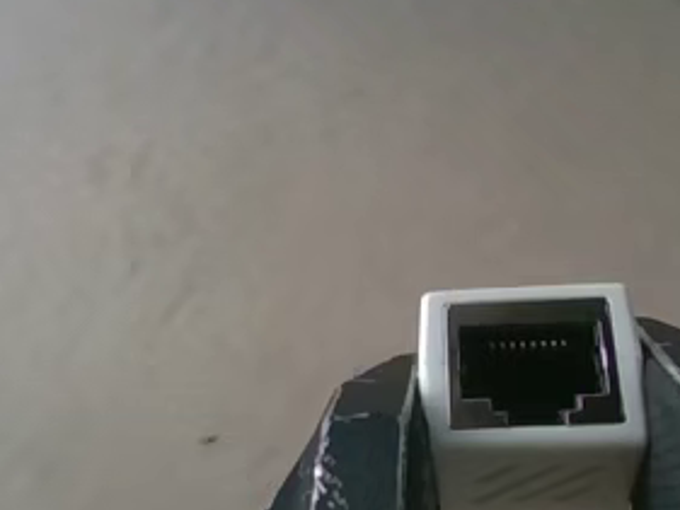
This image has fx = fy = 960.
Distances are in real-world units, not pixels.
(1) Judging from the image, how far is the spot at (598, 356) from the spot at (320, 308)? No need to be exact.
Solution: 46 mm.
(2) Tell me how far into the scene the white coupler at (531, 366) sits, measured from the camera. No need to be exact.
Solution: 93 mm.
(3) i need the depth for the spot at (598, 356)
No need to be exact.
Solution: 89 mm.
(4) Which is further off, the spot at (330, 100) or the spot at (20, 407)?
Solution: The spot at (330, 100).
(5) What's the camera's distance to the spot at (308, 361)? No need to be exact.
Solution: 121 mm.
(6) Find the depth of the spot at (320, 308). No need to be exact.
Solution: 126 mm.
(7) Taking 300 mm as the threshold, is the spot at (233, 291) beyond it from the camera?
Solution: Nope.
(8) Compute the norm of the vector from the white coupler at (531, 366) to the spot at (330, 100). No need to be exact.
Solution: 70 mm.
